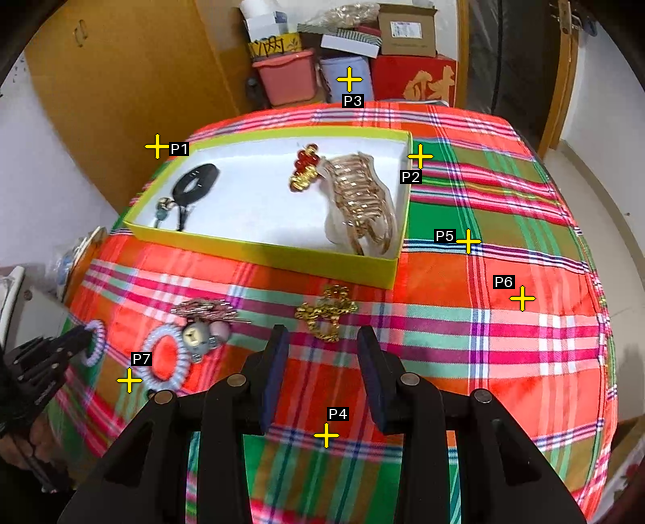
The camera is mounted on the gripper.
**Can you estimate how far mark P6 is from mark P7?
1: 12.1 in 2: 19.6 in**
1

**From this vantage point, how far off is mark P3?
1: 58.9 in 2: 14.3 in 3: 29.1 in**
3

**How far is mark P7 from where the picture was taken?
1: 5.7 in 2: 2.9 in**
1

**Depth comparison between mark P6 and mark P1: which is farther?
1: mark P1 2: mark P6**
1

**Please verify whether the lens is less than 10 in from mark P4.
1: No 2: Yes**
2

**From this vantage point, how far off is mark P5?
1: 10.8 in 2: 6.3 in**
2

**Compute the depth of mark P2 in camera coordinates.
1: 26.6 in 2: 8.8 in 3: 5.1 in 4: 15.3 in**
2

